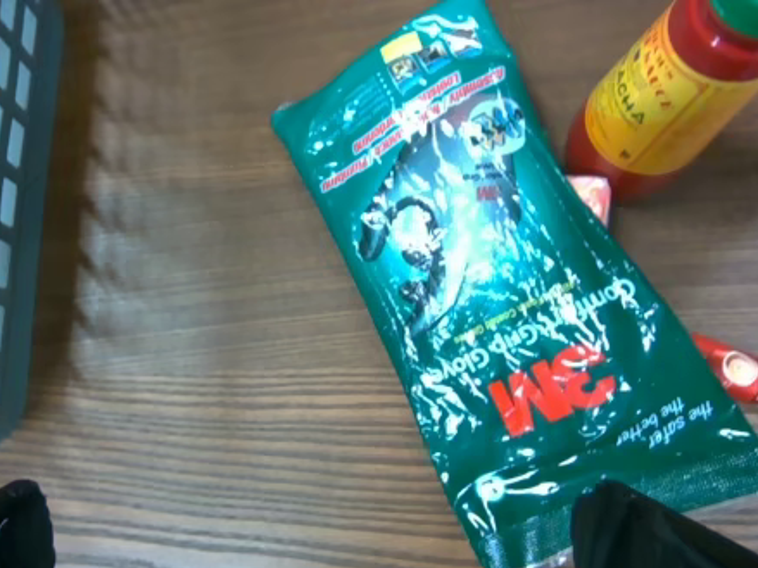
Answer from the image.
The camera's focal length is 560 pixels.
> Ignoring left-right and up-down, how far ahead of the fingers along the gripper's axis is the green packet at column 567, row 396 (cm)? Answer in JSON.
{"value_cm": 15.5}
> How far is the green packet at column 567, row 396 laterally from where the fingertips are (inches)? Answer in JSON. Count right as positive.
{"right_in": 4.7}
